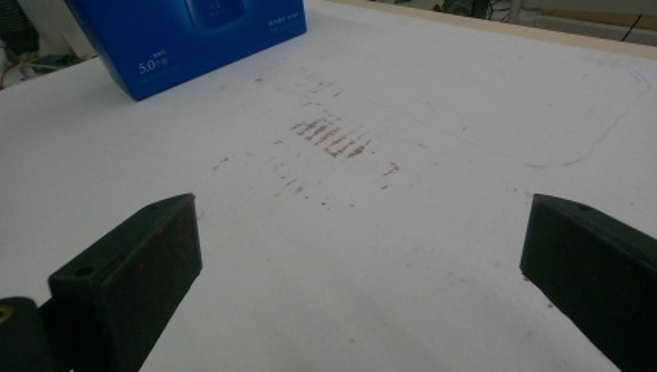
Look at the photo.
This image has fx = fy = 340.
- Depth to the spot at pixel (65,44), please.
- 240 cm
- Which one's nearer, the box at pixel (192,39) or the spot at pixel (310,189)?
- the spot at pixel (310,189)
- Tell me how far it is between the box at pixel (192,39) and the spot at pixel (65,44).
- 270 cm
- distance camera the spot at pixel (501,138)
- 31 cm
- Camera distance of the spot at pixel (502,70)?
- 40 cm
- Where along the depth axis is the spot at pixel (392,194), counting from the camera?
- 28 cm
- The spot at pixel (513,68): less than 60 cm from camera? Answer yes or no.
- yes
